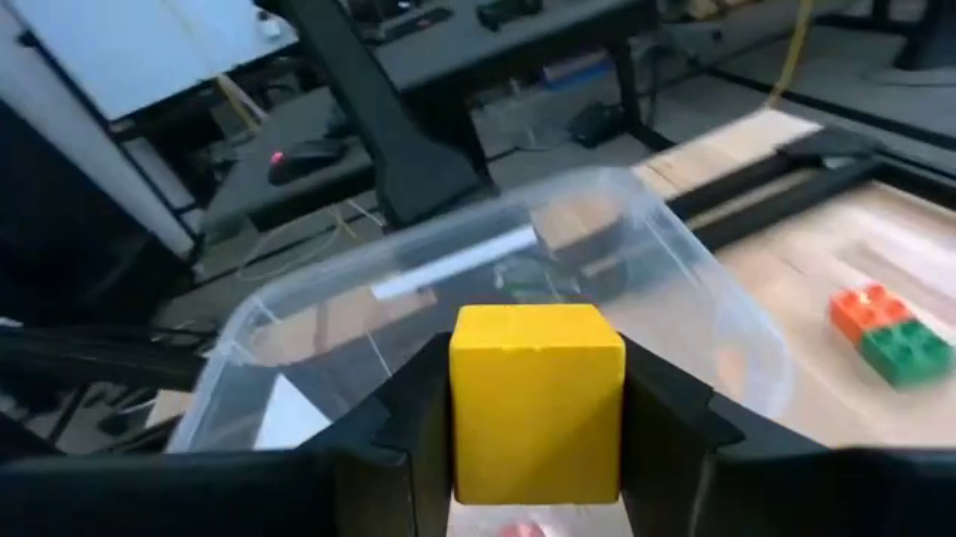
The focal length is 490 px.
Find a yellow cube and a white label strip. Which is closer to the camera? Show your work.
Yellow cube: pixel (535, 352), depth ≈ 8.2 cm
White label strip: pixel (493, 248), depth ≈ 30.3 cm
Depths: 8.2 < 30.3
Closer: yellow cube
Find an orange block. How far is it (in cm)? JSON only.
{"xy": [868, 308], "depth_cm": 30.0}
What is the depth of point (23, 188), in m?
2.094
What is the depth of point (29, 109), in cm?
224.0
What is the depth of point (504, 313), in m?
0.101
